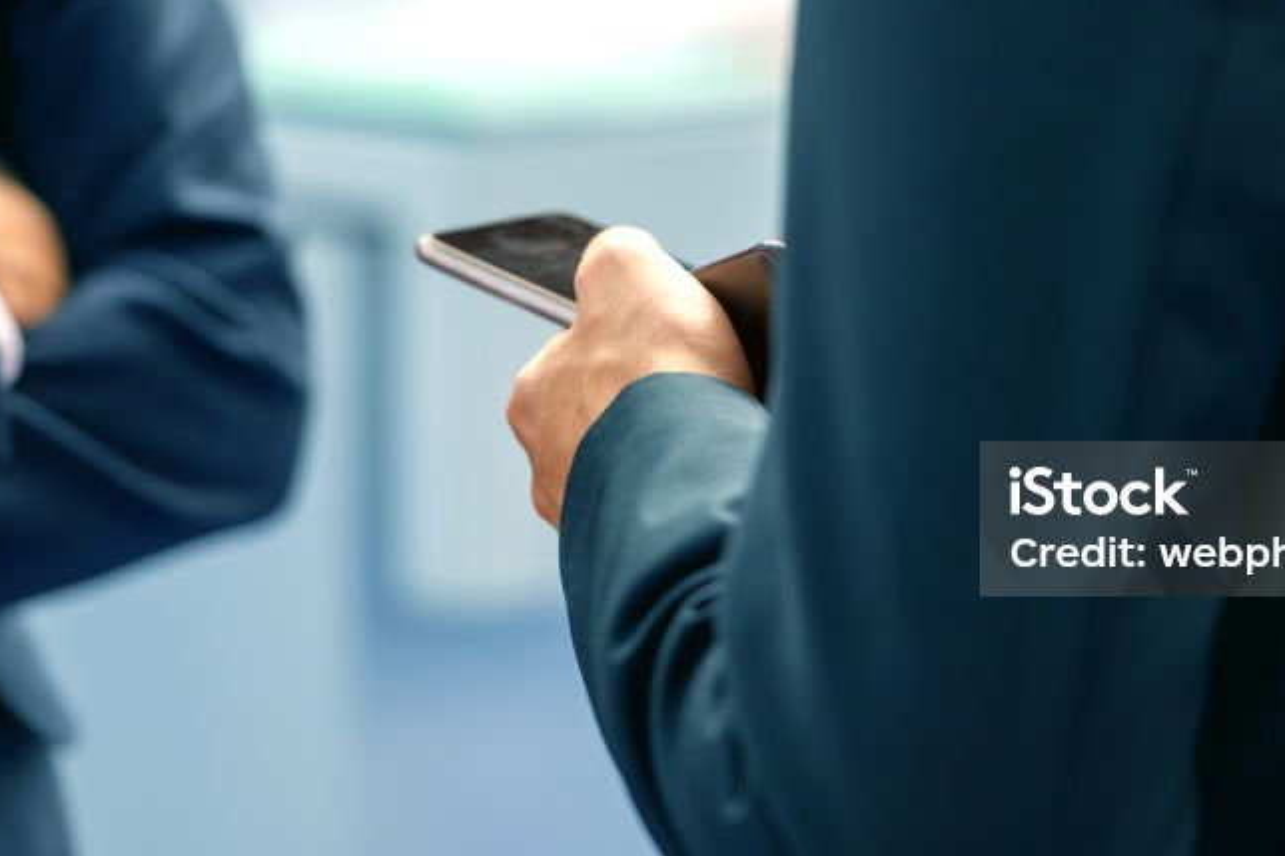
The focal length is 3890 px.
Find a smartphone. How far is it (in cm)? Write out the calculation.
Position in the image: (557, 252)
Opposite edges: (420, 242), (771, 304)
Apparent size = √((771 - 420)² + (304 - 242)²) = 356 px
Real size ≈ 12.7 cm
Distance = focal length × real size / apparent size = 3890 × 12.7 / 356 = 138.8 cm
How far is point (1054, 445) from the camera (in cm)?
110.3
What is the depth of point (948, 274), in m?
1.101
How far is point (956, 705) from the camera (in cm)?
111.3
